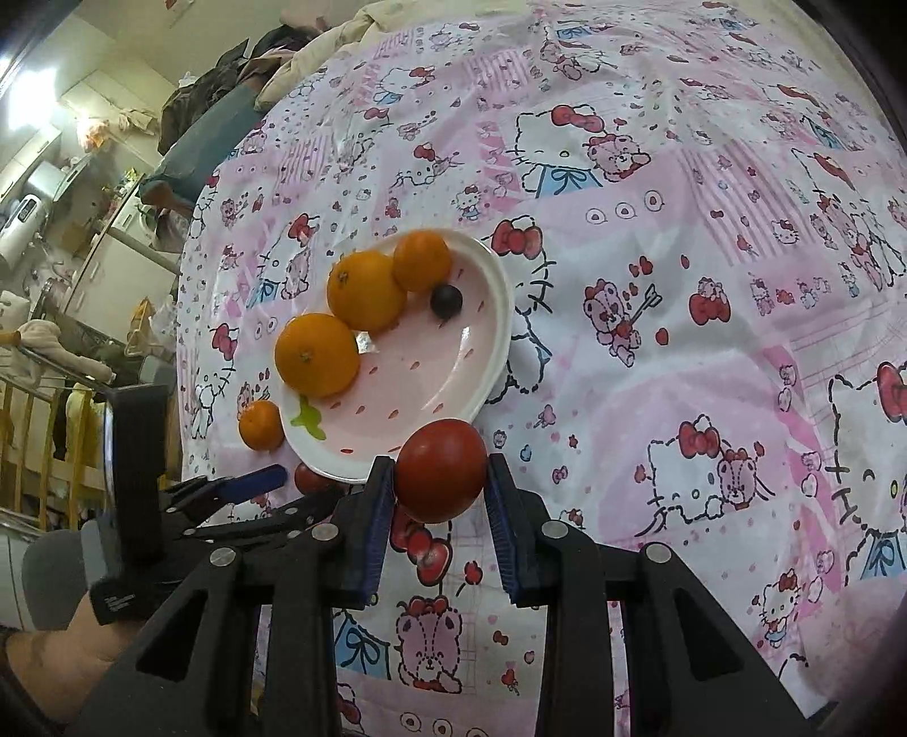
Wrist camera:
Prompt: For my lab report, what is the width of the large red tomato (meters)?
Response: 0.029

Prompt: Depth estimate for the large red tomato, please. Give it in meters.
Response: 0.105

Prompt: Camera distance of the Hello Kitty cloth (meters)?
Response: 0.168

